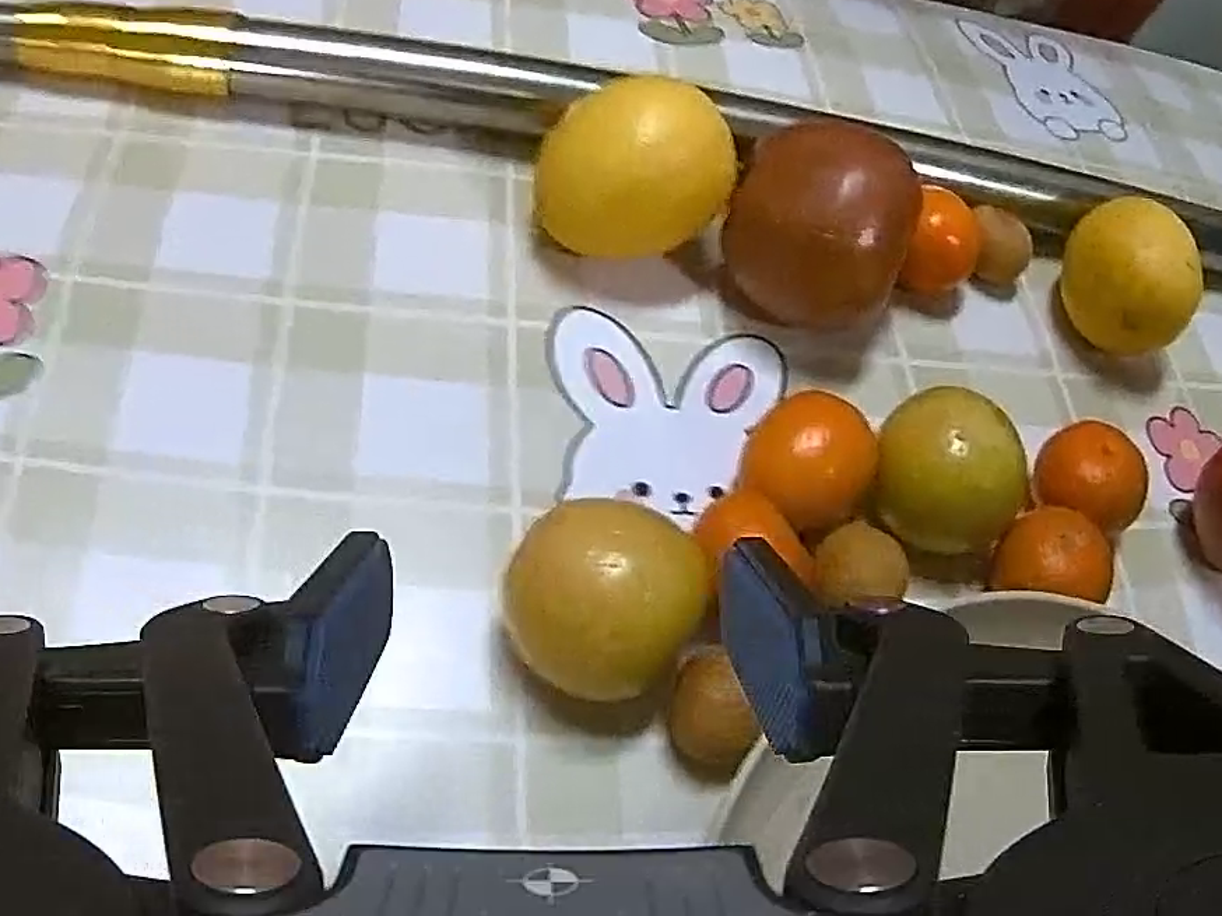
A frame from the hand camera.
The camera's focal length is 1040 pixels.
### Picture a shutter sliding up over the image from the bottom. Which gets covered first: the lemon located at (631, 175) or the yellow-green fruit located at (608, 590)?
the yellow-green fruit

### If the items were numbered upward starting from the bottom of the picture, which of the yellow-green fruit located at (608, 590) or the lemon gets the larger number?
the lemon

